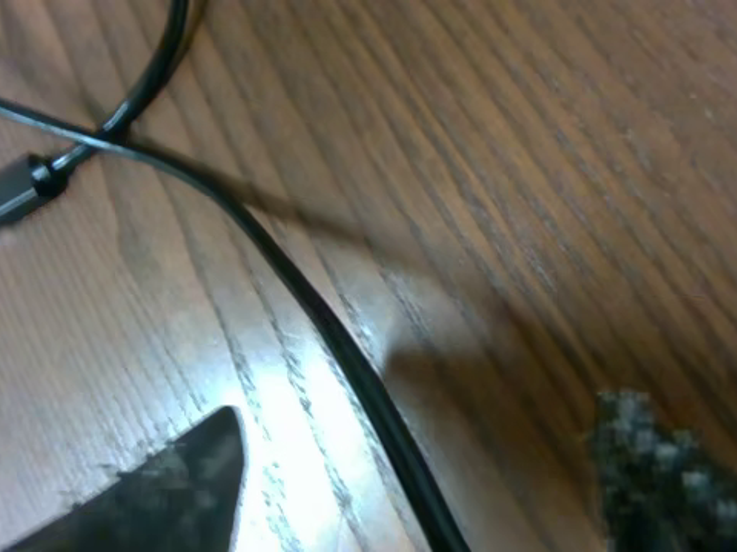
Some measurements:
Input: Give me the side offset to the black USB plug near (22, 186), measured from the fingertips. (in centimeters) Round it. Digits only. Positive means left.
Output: 12
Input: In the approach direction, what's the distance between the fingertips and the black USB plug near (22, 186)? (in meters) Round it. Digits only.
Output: 0.08
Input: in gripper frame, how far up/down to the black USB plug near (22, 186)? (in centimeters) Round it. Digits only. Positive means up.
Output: 3
